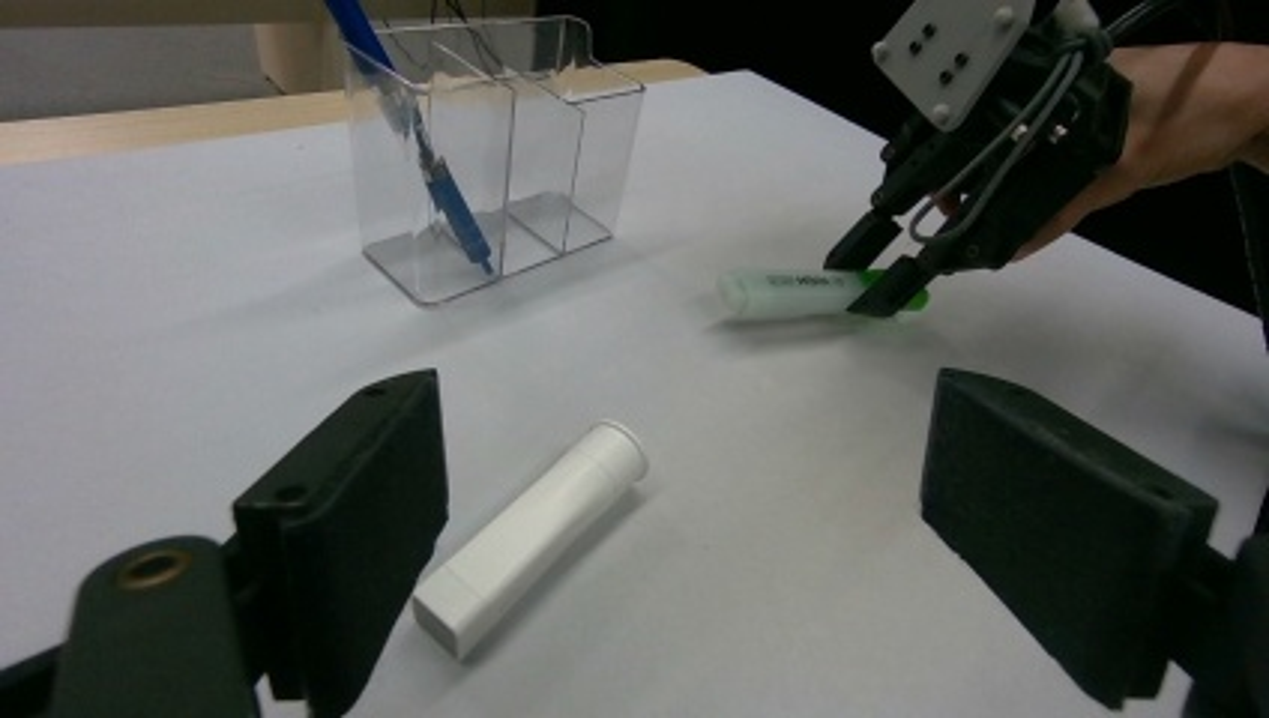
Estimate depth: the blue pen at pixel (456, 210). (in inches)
I'd estimate 10.9 in.

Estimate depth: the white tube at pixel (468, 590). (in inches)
I'd estimate 7.2 in.

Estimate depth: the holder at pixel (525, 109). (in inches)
I'd estimate 10.5 in.

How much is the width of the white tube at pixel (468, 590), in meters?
Looks like 0.021 m.

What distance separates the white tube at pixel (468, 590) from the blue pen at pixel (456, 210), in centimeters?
About 16.1 cm apart.

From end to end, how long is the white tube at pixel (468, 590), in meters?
Maybe 0.090 m.

